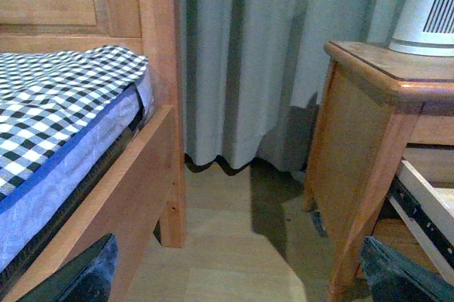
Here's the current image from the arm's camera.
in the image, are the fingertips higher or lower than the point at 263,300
higher
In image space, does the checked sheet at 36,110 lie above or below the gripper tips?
above
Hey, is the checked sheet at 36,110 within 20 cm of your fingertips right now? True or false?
false
